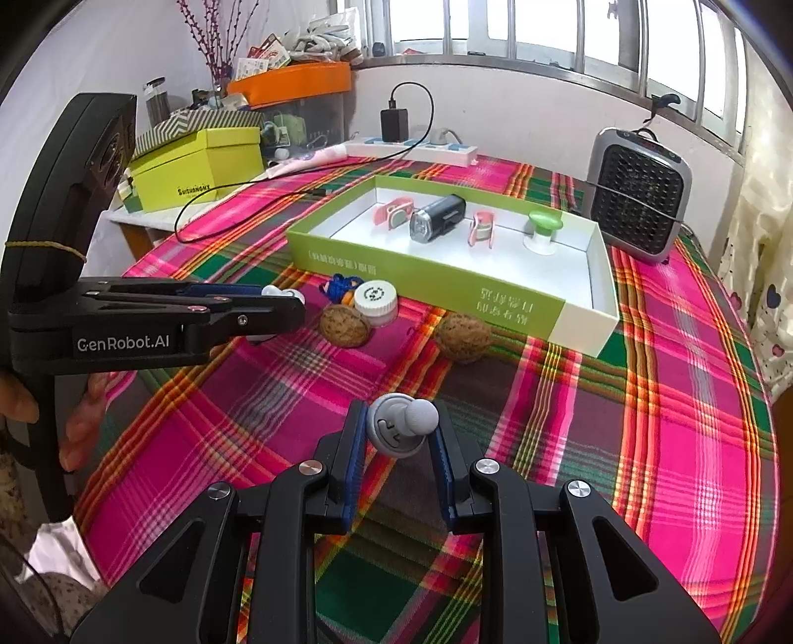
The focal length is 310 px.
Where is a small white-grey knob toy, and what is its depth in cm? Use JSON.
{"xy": [400, 421], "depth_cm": 10.1}
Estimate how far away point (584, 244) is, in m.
0.247
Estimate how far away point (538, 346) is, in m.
0.175
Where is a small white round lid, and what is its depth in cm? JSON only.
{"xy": [375, 298], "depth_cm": 18.5}
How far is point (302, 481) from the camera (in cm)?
6.9
